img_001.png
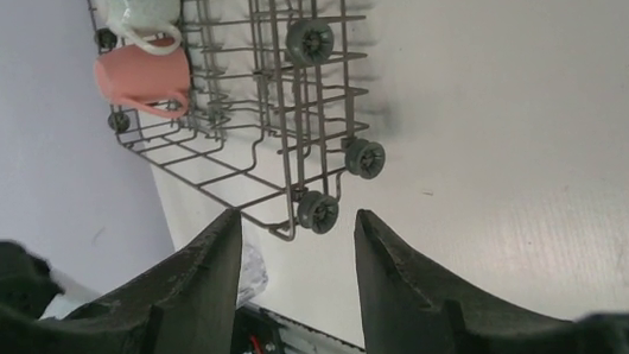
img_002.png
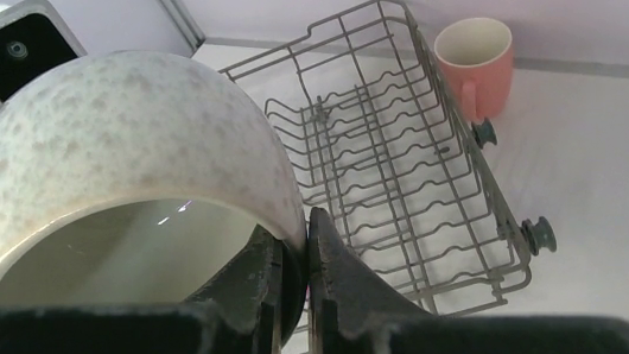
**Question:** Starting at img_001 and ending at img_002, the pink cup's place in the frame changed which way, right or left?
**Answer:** right

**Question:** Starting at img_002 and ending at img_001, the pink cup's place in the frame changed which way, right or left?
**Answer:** left

